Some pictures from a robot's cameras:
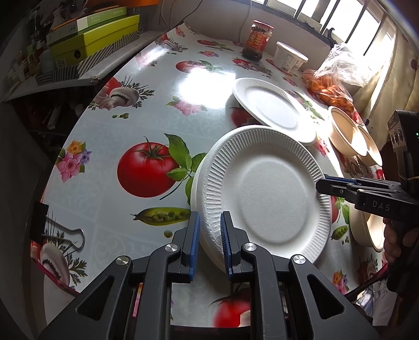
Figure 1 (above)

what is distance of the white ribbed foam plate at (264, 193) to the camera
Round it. 16 centimetres.
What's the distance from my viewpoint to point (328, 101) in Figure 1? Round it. 38 centimetres.
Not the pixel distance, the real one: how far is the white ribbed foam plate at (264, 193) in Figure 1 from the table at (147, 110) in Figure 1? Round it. 19 centimetres.
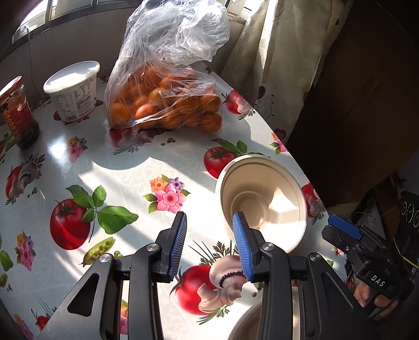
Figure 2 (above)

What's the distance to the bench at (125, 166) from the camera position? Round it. 20 centimetres.
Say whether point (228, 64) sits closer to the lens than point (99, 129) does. No.
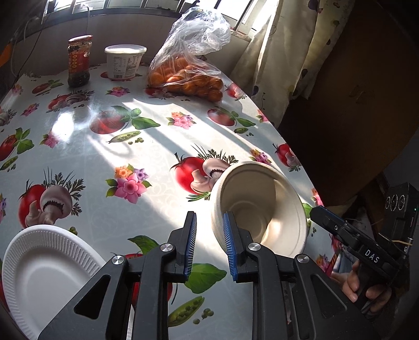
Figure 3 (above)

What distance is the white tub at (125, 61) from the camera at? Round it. 29 centimetres.
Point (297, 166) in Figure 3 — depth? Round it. 35 centimetres.
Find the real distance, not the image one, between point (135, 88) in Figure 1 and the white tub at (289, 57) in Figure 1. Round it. 46 centimetres.
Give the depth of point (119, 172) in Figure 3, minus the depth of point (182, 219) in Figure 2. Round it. 8 centimetres.
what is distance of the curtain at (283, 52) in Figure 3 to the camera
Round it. 41 centimetres.
